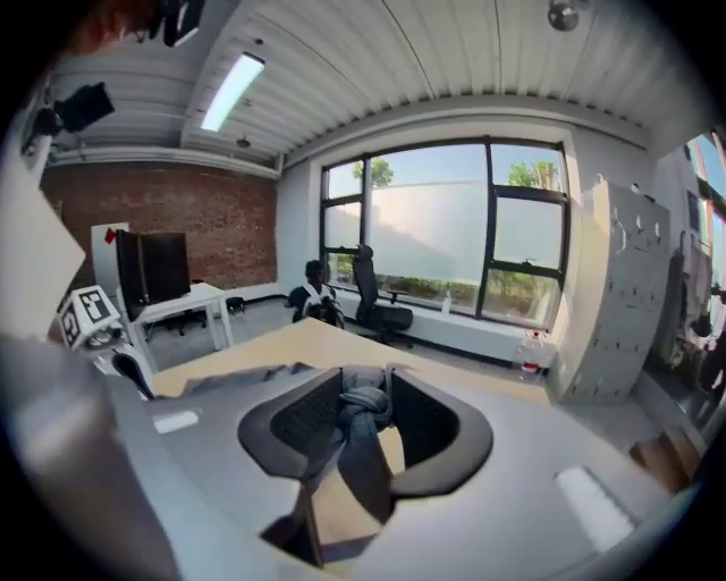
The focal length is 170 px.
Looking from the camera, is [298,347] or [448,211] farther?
[448,211]

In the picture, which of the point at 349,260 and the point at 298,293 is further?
the point at 349,260

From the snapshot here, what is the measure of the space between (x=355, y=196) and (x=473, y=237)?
68.07 inches

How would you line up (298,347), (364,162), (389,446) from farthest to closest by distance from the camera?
(364,162), (298,347), (389,446)

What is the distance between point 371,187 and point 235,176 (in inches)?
94.90

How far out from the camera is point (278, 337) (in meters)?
0.64

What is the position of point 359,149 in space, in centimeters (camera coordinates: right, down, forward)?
(-13.7, -194.0, 200.6)

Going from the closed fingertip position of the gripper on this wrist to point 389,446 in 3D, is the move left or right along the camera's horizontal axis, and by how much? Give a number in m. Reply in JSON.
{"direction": "right", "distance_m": 0.048}

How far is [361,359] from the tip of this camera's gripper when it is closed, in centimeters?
47.9

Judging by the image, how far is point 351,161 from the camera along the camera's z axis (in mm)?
2283

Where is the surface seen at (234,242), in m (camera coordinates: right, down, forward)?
(-2.369, -0.802, 2.504)

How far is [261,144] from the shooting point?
2.00 meters

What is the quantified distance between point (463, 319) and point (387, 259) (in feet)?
4.13

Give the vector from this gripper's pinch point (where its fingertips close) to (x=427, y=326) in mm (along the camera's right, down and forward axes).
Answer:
(667, 384, 1748)

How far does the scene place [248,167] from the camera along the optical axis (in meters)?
2.09

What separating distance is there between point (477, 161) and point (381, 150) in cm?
126.6

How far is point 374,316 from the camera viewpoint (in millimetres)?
1659

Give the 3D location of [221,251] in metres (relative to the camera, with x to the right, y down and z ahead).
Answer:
(-2.503, -0.621, 2.352)

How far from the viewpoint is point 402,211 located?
211.4 cm

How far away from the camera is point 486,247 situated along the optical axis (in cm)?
163.2

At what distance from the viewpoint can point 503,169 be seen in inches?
53.30

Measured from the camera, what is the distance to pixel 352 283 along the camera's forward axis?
2.77 meters

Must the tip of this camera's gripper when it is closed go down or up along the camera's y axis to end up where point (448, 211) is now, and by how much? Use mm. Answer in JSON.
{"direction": "up", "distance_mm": 952}

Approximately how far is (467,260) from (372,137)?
1.92 meters

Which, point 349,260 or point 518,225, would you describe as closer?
point 518,225

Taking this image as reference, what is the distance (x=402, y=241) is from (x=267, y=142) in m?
2.67

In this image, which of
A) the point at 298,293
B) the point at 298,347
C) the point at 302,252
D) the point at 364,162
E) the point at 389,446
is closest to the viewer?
the point at 389,446
